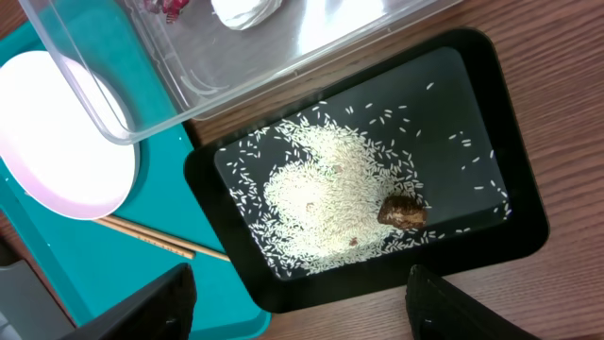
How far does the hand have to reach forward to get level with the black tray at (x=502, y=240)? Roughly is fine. 146 mm
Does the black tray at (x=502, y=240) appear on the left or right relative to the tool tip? right
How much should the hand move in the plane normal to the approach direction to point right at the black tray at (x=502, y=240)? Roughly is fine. 177 mm right, 97 mm down
